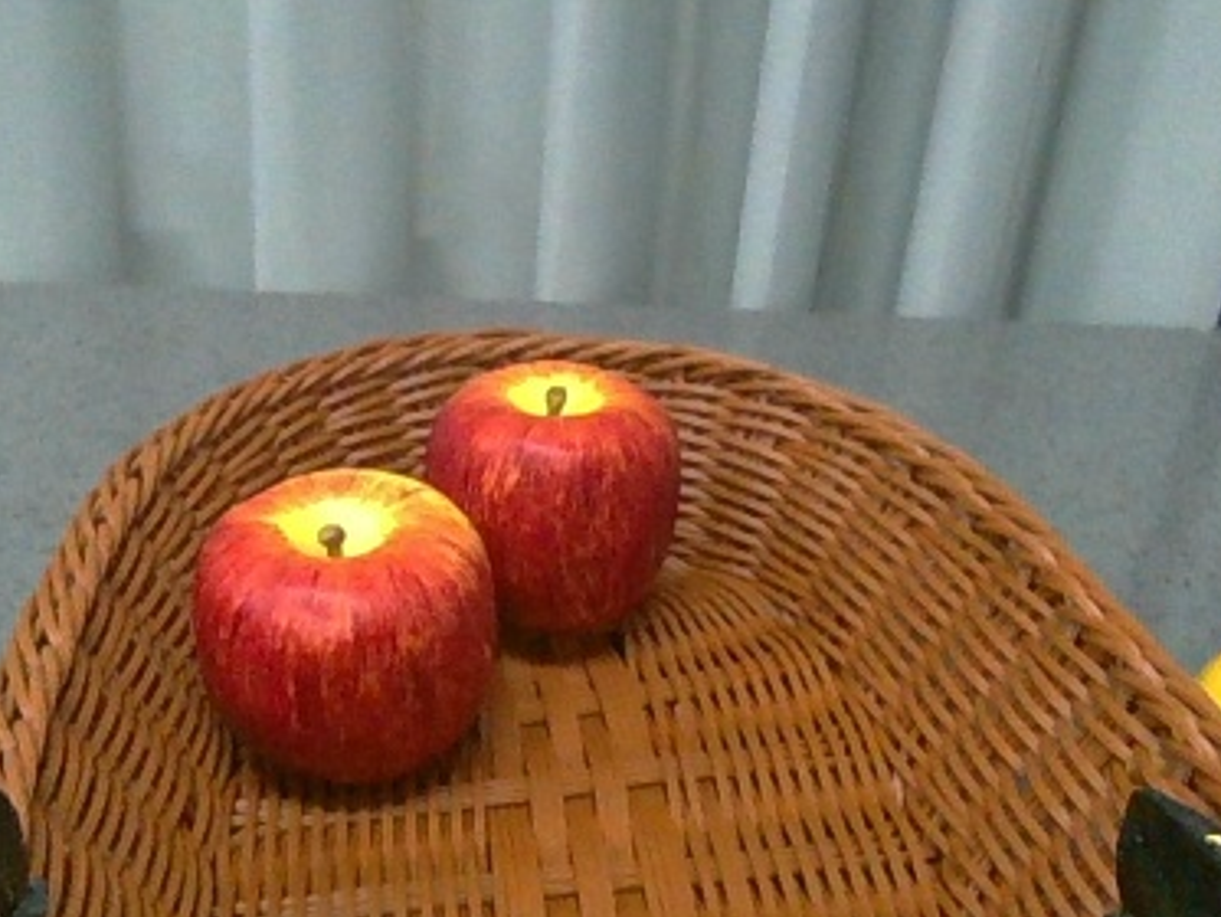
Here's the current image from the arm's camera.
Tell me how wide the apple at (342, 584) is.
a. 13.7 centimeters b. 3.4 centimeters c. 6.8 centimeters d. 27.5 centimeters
c.
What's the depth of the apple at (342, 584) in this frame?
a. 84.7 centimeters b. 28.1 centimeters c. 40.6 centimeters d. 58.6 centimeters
b.
